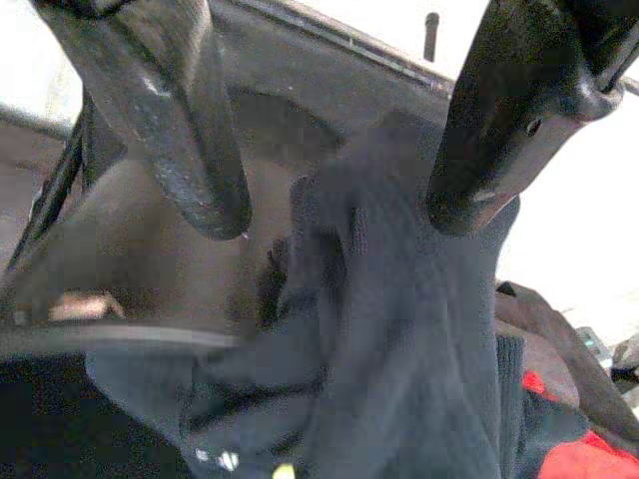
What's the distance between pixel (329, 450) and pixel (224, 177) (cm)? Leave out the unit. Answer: 9.0
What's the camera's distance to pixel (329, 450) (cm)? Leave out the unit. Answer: 12.0
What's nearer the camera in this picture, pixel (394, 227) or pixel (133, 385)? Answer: pixel (394, 227)
